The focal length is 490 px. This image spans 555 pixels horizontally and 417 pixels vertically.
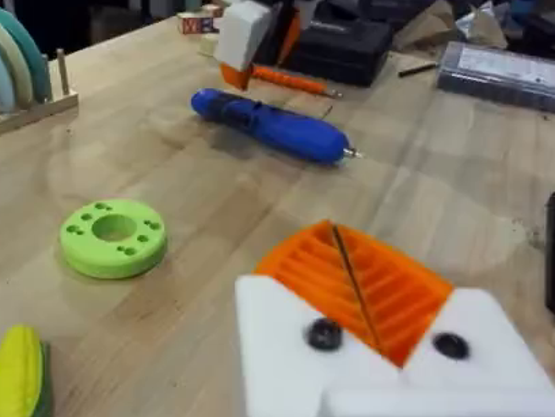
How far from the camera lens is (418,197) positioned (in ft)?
1.81

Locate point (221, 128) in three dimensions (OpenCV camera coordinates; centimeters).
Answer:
(-7.1, -10.1, 62.2)

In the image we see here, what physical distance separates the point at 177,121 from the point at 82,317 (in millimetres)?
335

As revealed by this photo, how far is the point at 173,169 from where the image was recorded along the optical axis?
1.736 feet

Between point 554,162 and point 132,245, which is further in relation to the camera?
point 554,162

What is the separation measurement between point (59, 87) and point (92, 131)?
13.4 centimetres

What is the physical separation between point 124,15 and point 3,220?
2181mm

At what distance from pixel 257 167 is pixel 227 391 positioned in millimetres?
288

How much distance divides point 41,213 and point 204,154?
0.649 ft

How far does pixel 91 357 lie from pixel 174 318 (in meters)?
0.07

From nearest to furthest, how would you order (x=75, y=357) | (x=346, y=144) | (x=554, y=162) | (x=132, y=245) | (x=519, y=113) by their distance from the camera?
(x=75, y=357), (x=132, y=245), (x=346, y=144), (x=554, y=162), (x=519, y=113)

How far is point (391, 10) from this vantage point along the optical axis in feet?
5.88

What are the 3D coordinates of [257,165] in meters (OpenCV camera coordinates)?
(-0.024, -0.049, 0.562)

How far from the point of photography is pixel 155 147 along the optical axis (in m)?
0.56

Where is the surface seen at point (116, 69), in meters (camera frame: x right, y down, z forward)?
(-0.249, -0.214, 0.739)

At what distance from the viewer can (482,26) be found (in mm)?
1645

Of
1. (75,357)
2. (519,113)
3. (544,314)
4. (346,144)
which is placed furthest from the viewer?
(519,113)

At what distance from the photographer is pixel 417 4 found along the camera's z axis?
5.838 ft

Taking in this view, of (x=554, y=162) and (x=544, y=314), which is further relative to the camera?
(x=554, y=162)

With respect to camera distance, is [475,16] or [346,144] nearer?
[346,144]

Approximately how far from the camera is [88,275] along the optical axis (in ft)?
1.24

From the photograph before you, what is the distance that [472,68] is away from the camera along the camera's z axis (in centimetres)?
84.0

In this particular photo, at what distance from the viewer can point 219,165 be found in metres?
0.55
